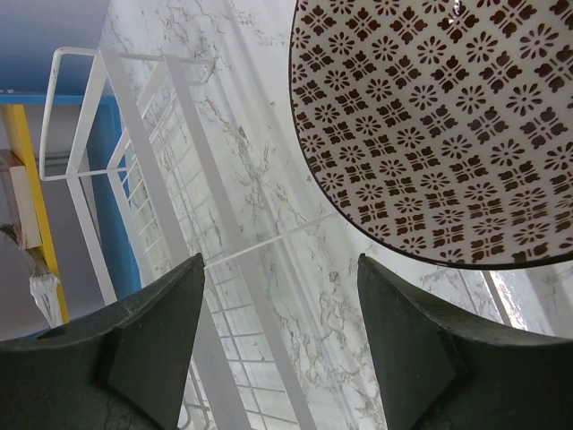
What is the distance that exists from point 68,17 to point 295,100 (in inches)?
22.82

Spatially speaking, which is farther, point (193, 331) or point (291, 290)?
point (291, 290)

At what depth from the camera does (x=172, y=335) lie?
10.7cm

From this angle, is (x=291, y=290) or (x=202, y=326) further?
(x=291, y=290)

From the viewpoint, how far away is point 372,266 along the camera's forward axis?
12.8 centimetres

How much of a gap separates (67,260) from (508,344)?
0.955m

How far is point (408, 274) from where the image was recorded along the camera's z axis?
9.24 inches

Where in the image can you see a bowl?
(439,117)

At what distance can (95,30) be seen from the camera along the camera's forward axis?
562 millimetres

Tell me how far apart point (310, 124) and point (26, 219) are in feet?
1.913

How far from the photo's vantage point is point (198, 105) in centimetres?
39.0

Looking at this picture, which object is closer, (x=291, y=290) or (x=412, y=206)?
(x=412, y=206)

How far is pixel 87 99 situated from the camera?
0.334 meters

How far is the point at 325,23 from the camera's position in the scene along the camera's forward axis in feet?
0.402

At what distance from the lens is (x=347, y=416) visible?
0.310m

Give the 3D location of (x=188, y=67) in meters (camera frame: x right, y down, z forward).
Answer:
(-0.107, -0.165, 0.388)

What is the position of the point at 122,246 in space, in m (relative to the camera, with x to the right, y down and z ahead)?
(-0.322, 0.061, 0.690)

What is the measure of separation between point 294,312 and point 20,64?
622mm
